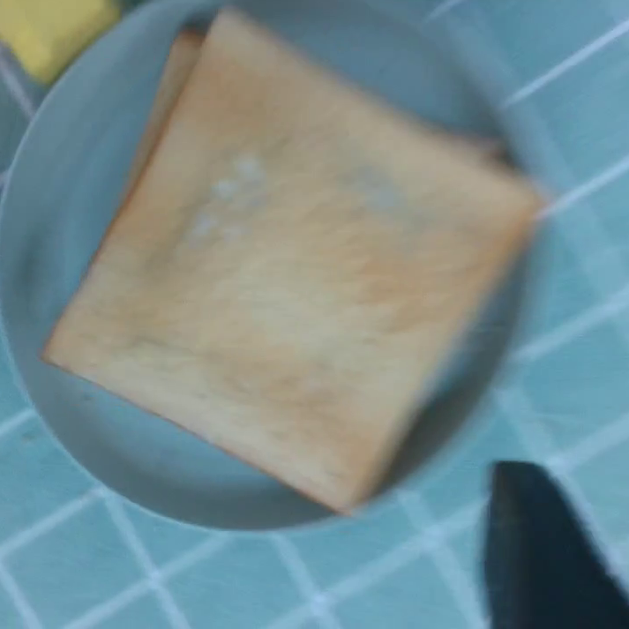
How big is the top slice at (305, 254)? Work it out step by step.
True span ≈ 12.3 cm
Edges: (209, 440), (384, 104)
Apparent span = √((384 − 209)² + (440 − 104)²) = 379 px
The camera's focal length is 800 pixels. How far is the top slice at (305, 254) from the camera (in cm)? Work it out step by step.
Distance = focal length × true span ÷ apparent span = 800 × 12.3 ÷ 379 = 26.0 cm
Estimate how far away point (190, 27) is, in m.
0.289
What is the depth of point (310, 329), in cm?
26.3
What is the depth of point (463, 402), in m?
0.274
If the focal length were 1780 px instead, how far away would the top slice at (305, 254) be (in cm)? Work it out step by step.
Distance = focal length × true span ÷ apparent span = 1780 × 12.3 ÷ 379 = 57.8 cm
